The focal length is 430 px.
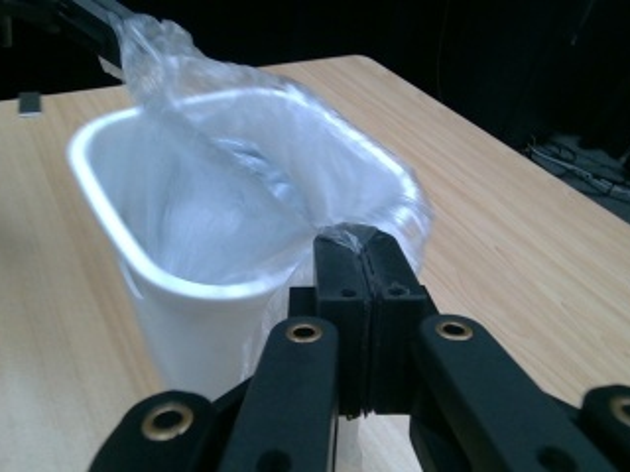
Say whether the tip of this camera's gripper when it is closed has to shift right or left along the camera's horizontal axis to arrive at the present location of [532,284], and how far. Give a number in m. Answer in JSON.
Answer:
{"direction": "right", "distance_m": 0.187}

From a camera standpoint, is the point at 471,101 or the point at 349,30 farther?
the point at 471,101

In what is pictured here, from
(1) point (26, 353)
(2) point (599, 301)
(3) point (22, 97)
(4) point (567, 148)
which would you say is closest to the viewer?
(1) point (26, 353)

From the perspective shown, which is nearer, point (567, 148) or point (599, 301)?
point (599, 301)

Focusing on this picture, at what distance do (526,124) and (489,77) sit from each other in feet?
1.050

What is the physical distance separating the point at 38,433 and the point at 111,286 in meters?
0.107

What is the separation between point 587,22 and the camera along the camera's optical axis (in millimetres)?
1470

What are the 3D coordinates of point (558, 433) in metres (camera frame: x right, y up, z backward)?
(0.028, -0.023, -0.049)

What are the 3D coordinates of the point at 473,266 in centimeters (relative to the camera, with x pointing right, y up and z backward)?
(14.5, -2.8, -39.0)

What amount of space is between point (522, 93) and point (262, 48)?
93.6 cm

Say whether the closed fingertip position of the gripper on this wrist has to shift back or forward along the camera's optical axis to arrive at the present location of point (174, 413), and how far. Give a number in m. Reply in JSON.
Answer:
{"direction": "back", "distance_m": 0.055}

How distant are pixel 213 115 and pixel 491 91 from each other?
161.3 cm

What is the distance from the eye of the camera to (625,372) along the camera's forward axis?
0.330 metres

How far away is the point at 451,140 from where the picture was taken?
1.814ft

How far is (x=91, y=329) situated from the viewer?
11.40 inches

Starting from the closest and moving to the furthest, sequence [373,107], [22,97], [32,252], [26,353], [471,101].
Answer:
[26,353]
[32,252]
[22,97]
[373,107]
[471,101]

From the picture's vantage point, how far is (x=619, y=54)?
1.860 m

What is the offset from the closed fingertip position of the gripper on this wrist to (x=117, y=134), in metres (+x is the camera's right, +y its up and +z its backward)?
(-0.099, 0.053, -0.082)

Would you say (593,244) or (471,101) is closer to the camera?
(593,244)

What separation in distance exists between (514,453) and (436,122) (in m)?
0.582

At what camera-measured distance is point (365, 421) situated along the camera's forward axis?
273 millimetres

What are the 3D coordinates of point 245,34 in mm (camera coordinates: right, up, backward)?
(-218, 630, -1332)

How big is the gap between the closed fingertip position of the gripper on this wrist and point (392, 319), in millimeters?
34

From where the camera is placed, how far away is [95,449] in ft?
0.783

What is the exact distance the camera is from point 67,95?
497 millimetres

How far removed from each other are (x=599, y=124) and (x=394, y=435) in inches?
90.29

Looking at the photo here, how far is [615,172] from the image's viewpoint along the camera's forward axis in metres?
1.934
